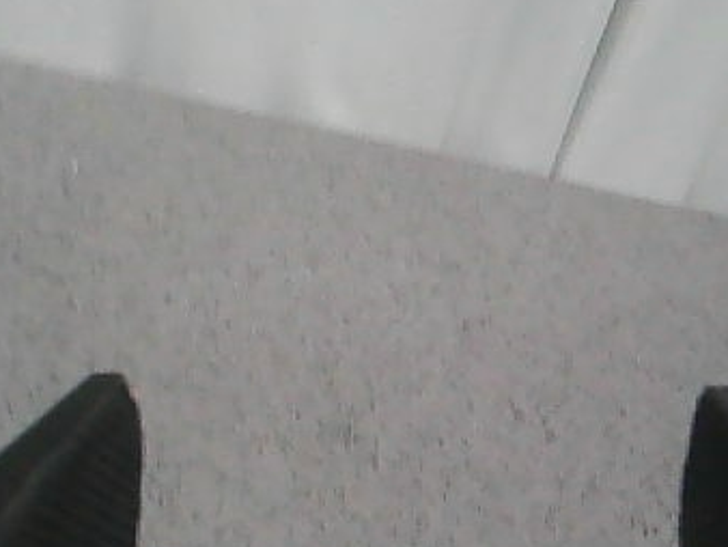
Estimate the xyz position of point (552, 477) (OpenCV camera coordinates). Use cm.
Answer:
(7.4, 7.9, 42.4)

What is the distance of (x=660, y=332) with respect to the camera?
1.751 feet

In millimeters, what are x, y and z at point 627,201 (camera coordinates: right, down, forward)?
(162, -44, 645)

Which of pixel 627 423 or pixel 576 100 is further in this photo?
pixel 576 100

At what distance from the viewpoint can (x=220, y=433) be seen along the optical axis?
1.280 feet

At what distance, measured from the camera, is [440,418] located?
431mm

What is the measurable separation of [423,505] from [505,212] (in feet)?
0.761

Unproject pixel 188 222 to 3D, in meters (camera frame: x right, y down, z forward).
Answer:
(-0.079, -0.023, 0.487)

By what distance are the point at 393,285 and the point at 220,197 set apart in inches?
3.67

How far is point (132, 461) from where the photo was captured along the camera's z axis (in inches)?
4.36

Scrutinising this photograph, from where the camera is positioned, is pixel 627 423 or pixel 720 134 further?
pixel 720 134

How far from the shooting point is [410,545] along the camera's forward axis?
0.375 metres

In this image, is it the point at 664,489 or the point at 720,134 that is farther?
the point at 720,134

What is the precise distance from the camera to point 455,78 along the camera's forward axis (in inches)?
23.56

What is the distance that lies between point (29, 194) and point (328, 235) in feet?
0.445

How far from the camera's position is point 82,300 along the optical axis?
42.4 cm

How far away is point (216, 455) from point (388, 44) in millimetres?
282

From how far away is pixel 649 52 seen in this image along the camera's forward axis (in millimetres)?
595

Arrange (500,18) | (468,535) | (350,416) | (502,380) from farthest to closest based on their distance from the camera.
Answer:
(500,18)
(502,380)
(350,416)
(468,535)

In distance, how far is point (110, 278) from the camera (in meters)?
0.440

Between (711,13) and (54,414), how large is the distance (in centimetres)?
55.7

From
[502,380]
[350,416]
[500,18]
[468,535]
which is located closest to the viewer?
[468,535]

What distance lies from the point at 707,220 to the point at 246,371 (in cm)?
35.9
